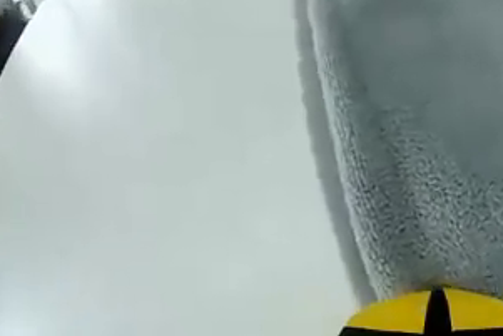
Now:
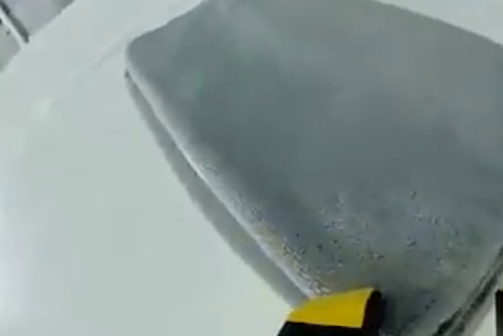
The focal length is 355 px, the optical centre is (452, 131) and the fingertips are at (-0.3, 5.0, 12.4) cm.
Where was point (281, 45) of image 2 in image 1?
out of view
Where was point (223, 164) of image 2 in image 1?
[353, 91]
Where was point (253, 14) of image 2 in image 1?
out of view
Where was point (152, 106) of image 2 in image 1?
out of view
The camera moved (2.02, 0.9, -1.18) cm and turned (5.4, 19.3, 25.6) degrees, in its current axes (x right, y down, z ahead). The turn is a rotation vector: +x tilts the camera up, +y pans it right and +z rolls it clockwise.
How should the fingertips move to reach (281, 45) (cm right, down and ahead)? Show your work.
Match in image 1: out of view, so can't triangulate
Depth by eye ~ 21.6 cm
Right of the camera ~ -11.6 cm
Down from the camera ~ -5.8 cm
From the fingertips = (right, down, depth) - fingertips = (-11.6, -5.8, 21.6) - (-0.3, 5.0, 12.4) = (-11.3, -10.8, 9.2) cm
Would the fingertips close on that exact spot? no
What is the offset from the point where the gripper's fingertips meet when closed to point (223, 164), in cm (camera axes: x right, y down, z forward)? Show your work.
Match in image 1: (353, 91)
Lens distortion: too large to triangulate
Depth by eye ~ 14.6 cm
Right of the camera ~ -11.2 cm
Down from the camera ~ 1.6 cm
From the fingertips = (right, down, depth) - fingertips = (-11.2, 1.6, 14.6) - (-0.3, 5.0, 12.4) = (-10.9, -3.4, 2.2) cm
Would the fingertips close on that exact spot? no
